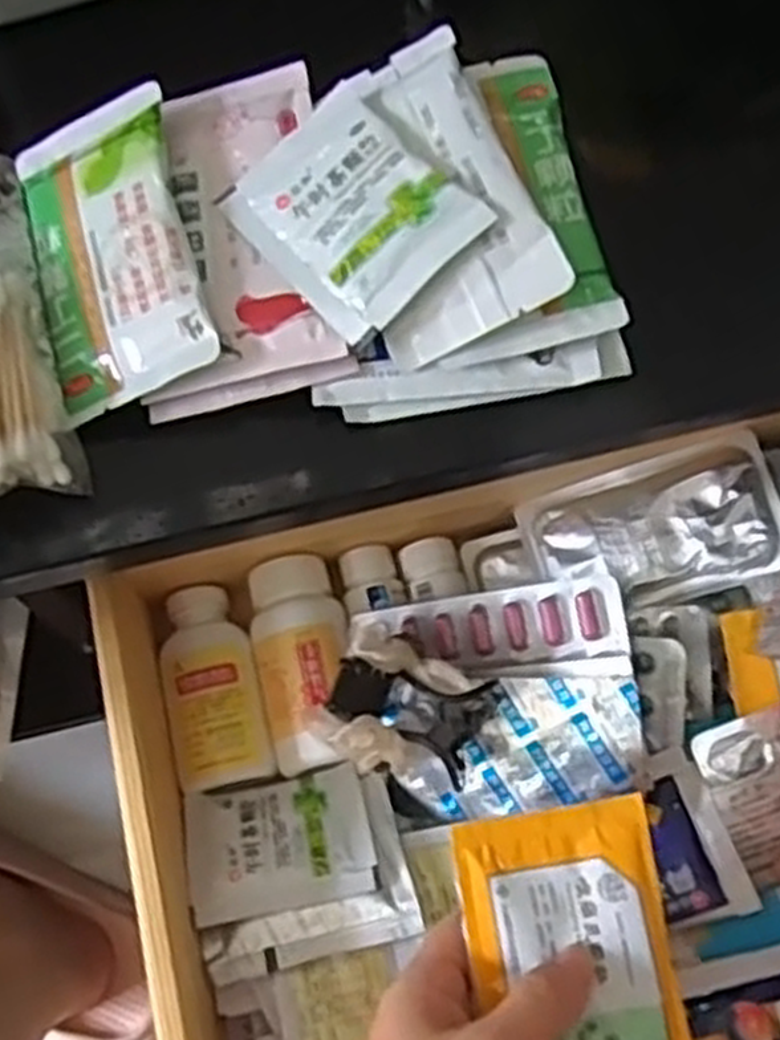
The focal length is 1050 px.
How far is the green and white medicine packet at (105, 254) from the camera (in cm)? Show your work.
Edge pixels: (81, 116), (147, 393)
Actual span: about 9.4 cm
Apparent span = sqrt((147 - 81)^2 + (393 - 116)^2) = 285 px
Distance = focal length * actual span / apparent span = 1050 * 9.4 / 285 = 34.6 cm
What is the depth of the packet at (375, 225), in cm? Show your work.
Edge pixels: (280, 140), (421, 289)
Actual span: about 6.5 cm
Apparent span = sqrt((421 - 280)^2 + (289 - 140)^2) = 205 px
Distance = focal length * actual span / apparent span = 1050 * 6.5 / 205 = 33.3 cm
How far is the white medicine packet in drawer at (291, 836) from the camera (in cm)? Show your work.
Edge pixels: (187, 863), (370, 826)
Actual span: about 7.9 cm
Apparent span = sqrt((370 - 187)^2 + (863 - 826)^2) = 187 px
Distance = focal length * actual span / apparent span = 1050 * 7.9 / 187 = 44.4 cm
